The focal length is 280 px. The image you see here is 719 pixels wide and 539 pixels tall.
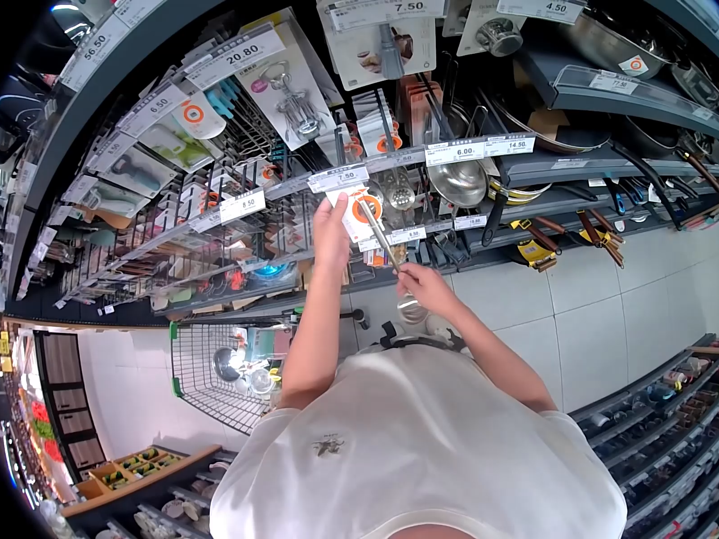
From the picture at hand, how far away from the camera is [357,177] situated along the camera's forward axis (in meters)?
0.444

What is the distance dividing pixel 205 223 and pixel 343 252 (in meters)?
0.292

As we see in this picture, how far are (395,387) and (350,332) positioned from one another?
1276 mm

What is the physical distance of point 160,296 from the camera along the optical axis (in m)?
1.505

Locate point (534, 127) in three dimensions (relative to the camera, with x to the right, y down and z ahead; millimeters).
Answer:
(368, -313, 453)

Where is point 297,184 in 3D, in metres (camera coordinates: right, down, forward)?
(-0.109, -0.145, 0.456)

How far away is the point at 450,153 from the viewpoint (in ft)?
1.323

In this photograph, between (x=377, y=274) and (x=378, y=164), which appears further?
(x=377, y=274)

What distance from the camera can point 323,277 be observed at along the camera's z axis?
470mm

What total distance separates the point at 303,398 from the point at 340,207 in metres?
0.328

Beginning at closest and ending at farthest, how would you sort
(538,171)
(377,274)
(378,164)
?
1. (378,164)
2. (538,171)
3. (377,274)

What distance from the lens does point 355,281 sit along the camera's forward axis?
4.911 ft

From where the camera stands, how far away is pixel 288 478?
0.200 m

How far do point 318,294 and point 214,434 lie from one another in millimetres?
2275

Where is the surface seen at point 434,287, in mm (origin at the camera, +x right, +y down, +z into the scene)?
(133, 33, 482)

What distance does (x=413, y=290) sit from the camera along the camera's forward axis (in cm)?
52.1

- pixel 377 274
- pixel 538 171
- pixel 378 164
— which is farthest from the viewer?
pixel 377 274

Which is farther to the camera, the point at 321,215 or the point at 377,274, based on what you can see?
the point at 377,274

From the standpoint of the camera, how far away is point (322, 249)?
47.4 centimetres

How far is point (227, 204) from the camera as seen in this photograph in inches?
18.04

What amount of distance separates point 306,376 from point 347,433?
0.618ft

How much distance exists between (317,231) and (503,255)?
1.165 m
